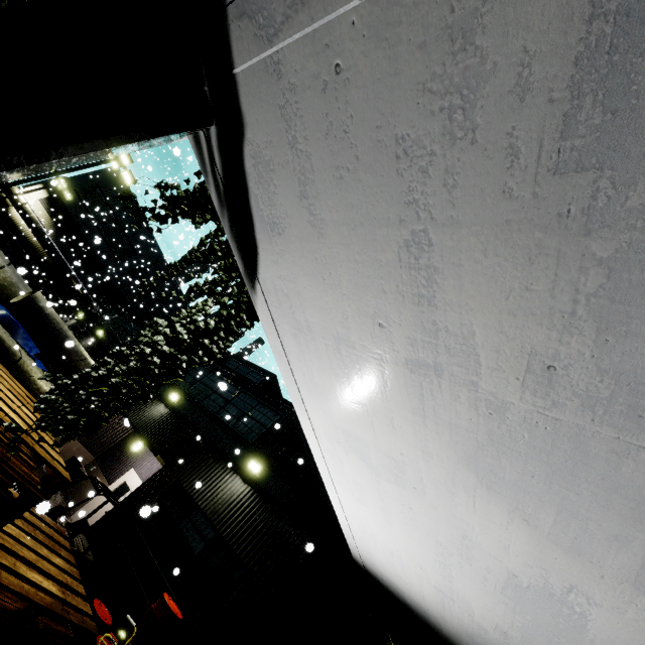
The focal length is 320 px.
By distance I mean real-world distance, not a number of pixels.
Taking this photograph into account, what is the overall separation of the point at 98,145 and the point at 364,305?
1947 mm

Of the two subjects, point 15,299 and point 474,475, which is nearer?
point 474,475

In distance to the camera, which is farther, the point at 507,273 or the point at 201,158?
the point at 201,158

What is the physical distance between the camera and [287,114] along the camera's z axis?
75.6 inches

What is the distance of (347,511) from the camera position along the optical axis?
526 centimetres

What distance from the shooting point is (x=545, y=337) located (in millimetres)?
1593

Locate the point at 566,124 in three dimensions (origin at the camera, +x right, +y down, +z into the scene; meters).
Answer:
(0.87, -0.70, 1.14)

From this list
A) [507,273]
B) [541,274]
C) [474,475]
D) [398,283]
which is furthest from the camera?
[474,475]

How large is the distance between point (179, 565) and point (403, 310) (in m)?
9.72

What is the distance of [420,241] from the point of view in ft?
5.82

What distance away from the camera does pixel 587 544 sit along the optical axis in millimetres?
2135

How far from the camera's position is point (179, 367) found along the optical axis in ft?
10.6

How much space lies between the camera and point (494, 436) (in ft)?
7.16

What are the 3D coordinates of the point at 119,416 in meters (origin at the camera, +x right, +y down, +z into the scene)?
(-9.63, 4.47, 15.30)

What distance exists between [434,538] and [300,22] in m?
4.60

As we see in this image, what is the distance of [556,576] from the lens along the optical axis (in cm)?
253

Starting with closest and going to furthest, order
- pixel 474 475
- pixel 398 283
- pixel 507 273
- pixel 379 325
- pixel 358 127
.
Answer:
1. pixel 507 273
2. pixel 358 127
3. pixel 398 283
4. pixel 379 325
5. pixel 474 475

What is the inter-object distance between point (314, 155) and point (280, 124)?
309 millimetres

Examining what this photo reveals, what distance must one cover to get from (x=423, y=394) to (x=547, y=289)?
1.22 m

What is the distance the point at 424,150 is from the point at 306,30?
837 mm

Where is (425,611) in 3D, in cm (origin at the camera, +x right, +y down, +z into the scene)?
(169, 471, 527)

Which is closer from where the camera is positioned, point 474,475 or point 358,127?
point 358,127

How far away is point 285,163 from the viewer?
2139 mm
